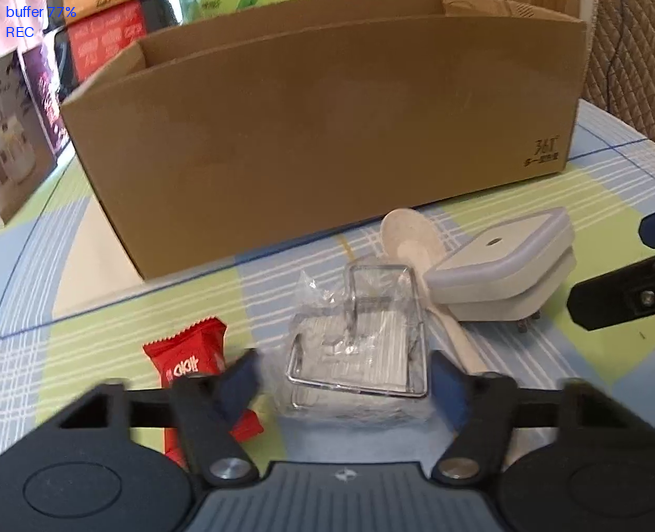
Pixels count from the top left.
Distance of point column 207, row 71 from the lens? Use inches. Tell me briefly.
Point column 207, row 71 sits about 6.5 inches away.

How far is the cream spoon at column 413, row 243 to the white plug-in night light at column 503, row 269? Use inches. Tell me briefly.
Roughly 3.1 inches.

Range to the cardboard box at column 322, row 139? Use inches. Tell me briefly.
It's about 8.1 inches away.

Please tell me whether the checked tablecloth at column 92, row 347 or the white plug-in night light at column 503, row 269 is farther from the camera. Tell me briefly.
That's the checked tablecloth.

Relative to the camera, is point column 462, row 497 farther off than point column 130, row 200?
no

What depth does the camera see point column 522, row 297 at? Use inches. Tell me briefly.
Depth: 5.8 inches.

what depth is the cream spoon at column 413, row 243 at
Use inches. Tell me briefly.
Somewhere near 8.7 inches.

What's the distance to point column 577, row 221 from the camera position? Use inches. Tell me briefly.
Point column 577, row 221 sits about 9.2 inches away.

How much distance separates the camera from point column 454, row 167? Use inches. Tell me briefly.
It's about 9.6 inches away.

